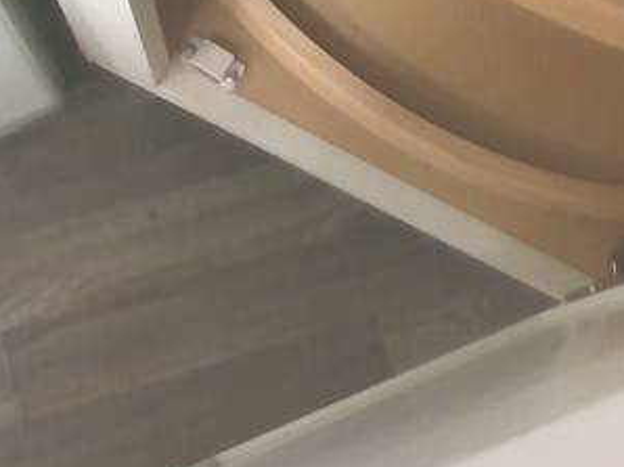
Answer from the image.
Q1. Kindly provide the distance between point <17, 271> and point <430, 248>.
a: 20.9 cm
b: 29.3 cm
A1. b

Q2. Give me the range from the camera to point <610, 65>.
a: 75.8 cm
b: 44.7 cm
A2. a

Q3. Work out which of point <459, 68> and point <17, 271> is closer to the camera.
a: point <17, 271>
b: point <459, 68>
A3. b

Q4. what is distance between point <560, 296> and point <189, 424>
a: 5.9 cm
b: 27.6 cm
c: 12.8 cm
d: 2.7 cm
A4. b

